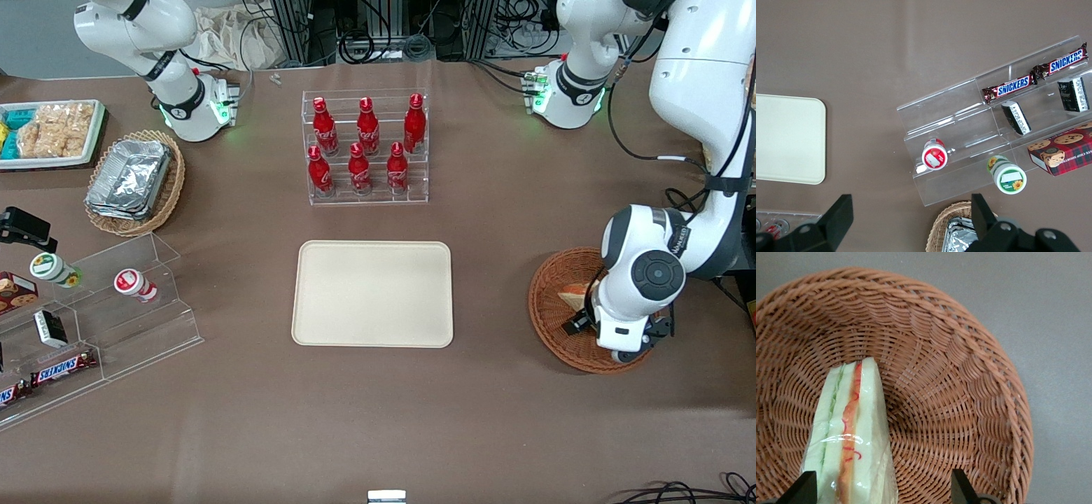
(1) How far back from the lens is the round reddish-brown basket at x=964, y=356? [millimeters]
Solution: 195 mm
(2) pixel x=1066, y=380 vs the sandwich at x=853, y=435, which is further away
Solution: Pixel x=1066, y=380
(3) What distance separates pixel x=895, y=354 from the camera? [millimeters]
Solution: 223 mm
